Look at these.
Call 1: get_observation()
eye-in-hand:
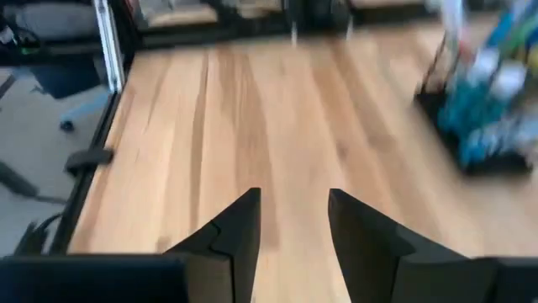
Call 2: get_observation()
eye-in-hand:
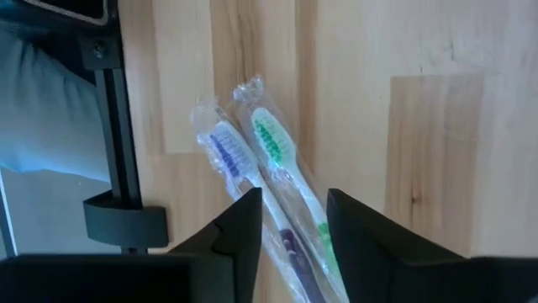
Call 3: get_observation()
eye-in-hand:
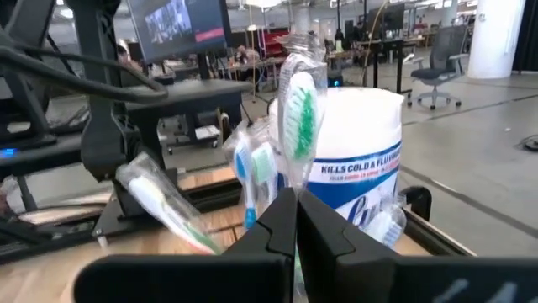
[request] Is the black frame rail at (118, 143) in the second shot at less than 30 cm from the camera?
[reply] yes
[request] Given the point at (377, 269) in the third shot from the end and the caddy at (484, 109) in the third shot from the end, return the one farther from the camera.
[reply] My answer is the caddy at (484, 109) in the third shot from the end.
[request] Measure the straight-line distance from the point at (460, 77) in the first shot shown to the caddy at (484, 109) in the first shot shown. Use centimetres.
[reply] approx 5.5 cm
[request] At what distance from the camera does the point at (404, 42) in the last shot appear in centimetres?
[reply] Roughly 430.1 cm from the viewpoint.
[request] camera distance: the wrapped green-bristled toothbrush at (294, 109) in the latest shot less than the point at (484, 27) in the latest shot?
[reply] yes
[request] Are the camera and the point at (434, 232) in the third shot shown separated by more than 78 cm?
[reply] no
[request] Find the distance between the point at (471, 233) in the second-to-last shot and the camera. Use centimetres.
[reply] Roughly 12.8 cm.
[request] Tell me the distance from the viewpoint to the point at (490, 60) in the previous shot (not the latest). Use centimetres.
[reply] Roughly 11.2 cm from the viewpoint.
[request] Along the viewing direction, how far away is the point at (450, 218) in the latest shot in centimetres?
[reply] It's roughly 173.6 cm from the lens.
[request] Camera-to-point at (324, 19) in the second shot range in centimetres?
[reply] 12.4 cm from the camera.
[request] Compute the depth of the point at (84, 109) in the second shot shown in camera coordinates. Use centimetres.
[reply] About 44.4 cm.
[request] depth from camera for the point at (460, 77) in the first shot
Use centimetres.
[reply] 33.4 cm from the camera.
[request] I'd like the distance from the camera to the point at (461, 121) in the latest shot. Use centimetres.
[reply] The depth is 336.0 cm.
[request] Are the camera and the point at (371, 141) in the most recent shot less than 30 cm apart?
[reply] yes
